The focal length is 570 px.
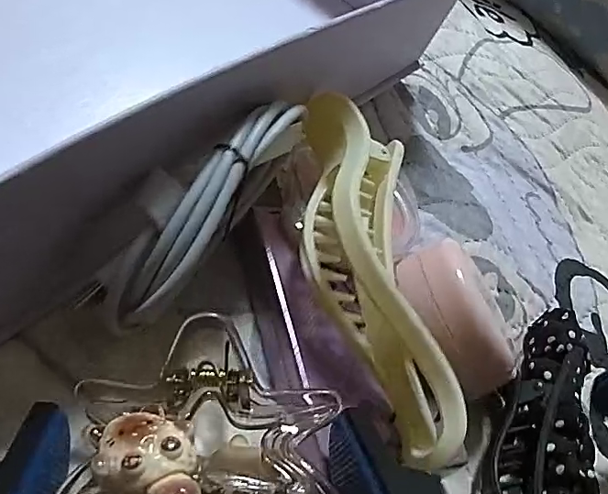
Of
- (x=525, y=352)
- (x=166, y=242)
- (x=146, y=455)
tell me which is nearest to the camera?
(x=146, y=455)

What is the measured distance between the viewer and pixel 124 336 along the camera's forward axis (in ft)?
0.45

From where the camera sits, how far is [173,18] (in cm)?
20.8

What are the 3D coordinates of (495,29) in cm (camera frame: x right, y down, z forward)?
(14.2, -15.3, 36.7)

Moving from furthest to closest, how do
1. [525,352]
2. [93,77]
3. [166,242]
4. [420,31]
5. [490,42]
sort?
[490,42]
[420,31]
[525,352]
[93,77]
[166,242]

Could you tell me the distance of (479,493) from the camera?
15.7 cm

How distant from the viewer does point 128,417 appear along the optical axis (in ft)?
0.31

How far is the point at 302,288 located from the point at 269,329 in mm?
15

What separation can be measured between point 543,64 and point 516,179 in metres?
0.14

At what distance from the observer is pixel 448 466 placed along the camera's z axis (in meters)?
0.16

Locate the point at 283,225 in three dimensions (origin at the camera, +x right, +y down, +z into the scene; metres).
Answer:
(-0.006, -0.007, 0.171)

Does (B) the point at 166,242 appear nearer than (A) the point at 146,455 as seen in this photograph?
No

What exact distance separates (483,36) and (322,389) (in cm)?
29.7

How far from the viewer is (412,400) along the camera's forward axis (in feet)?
0.45

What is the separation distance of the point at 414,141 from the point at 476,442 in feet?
0.43

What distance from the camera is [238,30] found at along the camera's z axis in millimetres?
218

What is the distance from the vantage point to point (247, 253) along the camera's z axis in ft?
0.55

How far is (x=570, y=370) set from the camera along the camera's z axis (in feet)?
0.58

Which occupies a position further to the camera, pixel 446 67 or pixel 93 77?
pixel 446 67

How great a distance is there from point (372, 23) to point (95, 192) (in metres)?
0.11

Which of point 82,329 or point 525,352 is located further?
point 525,352

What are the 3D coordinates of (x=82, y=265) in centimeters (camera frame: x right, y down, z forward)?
(-5.4, 0.4, 13.1)

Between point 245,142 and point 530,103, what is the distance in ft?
0.85
